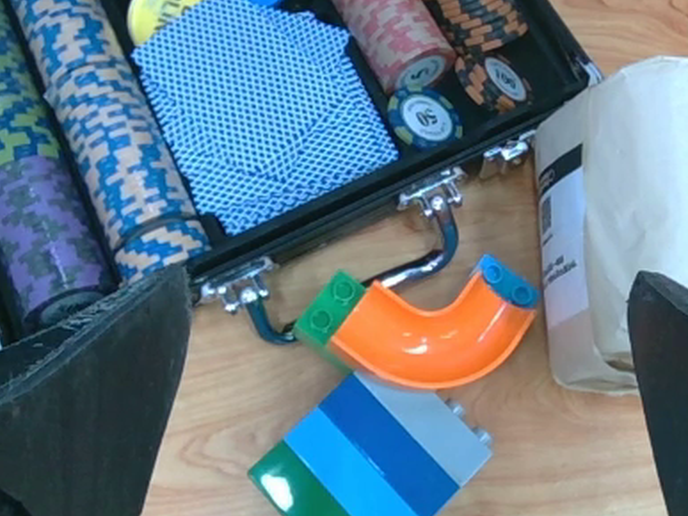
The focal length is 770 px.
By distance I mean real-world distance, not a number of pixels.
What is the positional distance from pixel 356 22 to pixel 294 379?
6.87 inches

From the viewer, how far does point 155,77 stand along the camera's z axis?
0.375 meters

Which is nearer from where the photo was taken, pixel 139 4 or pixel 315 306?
pixel 315 306

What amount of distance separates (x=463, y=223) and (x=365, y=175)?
59 mm

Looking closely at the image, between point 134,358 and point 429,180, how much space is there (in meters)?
0.238

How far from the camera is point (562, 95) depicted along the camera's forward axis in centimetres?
35.8

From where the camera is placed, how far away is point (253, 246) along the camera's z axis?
33.9 cm

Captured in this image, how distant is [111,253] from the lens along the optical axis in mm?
349

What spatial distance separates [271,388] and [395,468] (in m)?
0.074

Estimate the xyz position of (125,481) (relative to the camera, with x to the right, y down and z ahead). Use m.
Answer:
(-0.033, 0.033, 0.122)

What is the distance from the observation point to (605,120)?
0.960ft

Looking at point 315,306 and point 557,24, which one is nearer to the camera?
point 315,306

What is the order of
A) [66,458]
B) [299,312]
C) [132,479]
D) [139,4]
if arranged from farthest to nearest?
[139,4] > [299,312] > [132,479] > [66,458]

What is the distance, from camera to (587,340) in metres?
0.281

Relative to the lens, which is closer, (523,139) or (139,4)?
(523,139)

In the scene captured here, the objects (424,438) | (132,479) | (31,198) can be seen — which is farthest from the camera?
(31,198)

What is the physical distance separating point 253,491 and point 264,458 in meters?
0.035

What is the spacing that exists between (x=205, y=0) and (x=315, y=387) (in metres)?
0.198

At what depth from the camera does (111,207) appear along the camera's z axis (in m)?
0.340

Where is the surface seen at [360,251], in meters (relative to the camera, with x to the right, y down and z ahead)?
(0.009, -0.004, 0.376)

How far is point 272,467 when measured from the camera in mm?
317

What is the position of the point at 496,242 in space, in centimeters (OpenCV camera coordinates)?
(7.6, -0.8, 37.4)

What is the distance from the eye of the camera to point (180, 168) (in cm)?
36.3
